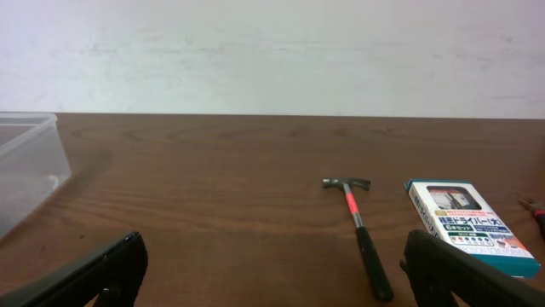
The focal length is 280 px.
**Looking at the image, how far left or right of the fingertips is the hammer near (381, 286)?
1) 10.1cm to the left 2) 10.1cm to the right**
2

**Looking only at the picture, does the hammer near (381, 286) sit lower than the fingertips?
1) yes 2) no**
1

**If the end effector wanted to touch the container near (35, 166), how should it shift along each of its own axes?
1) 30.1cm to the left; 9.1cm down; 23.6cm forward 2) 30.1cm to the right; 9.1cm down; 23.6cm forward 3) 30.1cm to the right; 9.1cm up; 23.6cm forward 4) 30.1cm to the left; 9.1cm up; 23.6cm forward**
1

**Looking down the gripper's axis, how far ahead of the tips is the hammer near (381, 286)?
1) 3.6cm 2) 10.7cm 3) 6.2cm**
2

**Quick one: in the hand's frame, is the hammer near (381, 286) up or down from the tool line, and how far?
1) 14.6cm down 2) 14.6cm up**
1

